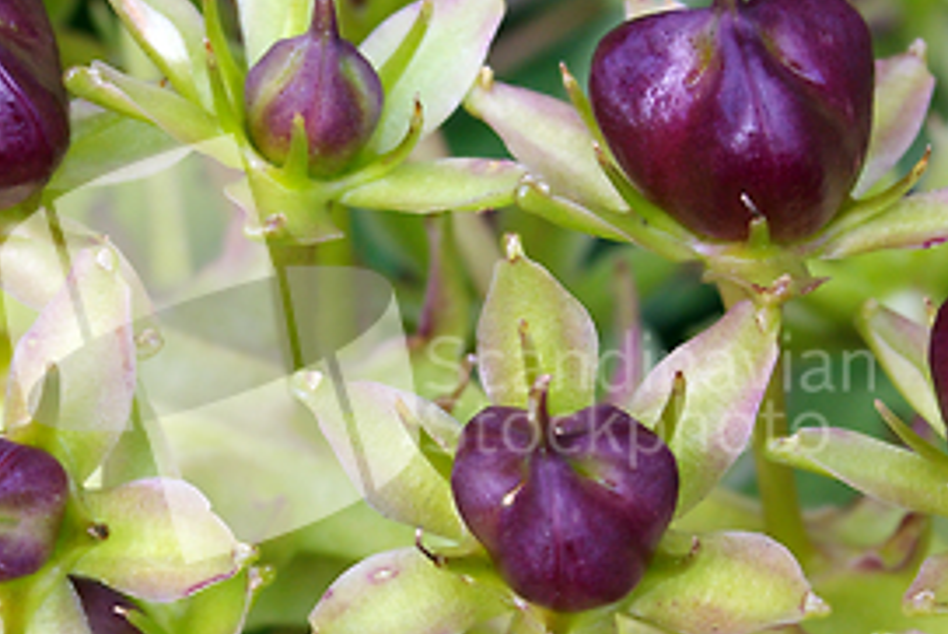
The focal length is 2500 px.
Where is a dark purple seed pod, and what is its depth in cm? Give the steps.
Location: (743, 106)
Edges: (599, 117), (872, 96)
Apparent size = √((872 - 599)² + (117 - 96)²) = 274 px
Physical size ≈ 1.2 cm
Depth = focal length · physical size / apparent size = 2500 · 1.2 / 274 = 10.9 cm
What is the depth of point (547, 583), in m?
0.107
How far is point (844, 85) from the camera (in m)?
0.110
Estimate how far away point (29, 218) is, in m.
0.116
